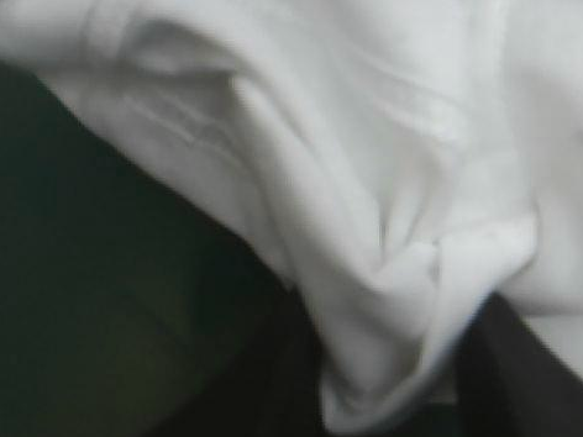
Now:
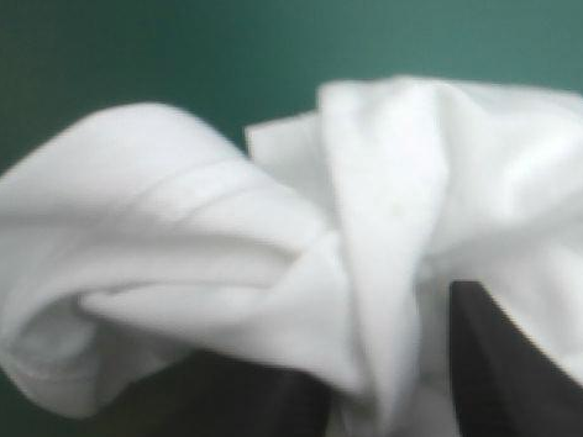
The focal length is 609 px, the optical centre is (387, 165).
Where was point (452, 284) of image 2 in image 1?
moved
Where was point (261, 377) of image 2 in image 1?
on the gripper
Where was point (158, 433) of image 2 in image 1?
on the gripper
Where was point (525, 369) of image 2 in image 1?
on the gripper
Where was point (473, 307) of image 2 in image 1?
on the gripper
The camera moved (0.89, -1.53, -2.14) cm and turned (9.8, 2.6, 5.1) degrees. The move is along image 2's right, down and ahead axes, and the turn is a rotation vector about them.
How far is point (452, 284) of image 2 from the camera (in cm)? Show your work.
Same point in image 1: it moved, so can't triangulate
Depth ≈ 11.5 cm
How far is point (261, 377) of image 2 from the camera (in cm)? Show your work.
Same point in image 1: it moves with the camera, so can't triangulate
Depth ≈ 8.3 cm
